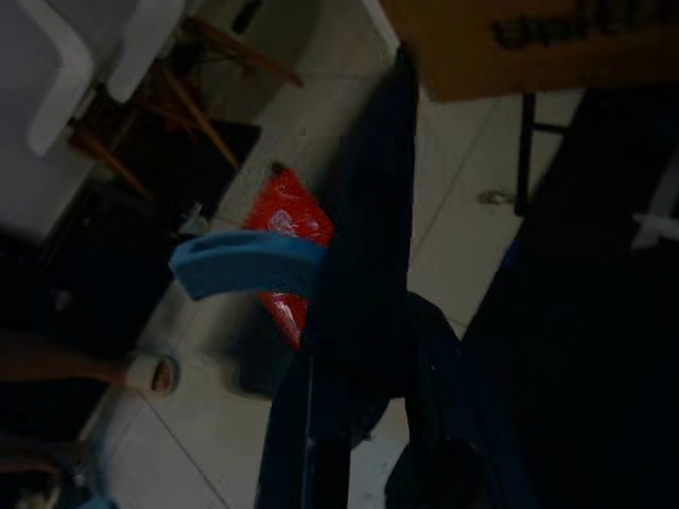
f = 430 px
**Question:** Depth to point (407, 204), please.
**Answer:** I'd say 8.7 centimetres.

**Question:** Depth reading at point (360, 208)?
**Answer:** Somewhere near 8.3 centimetres.

**Question:** Tell me the distance from the viewpoint to point (201, 480).
**Answer:** It's about 89.4 centimetres away.

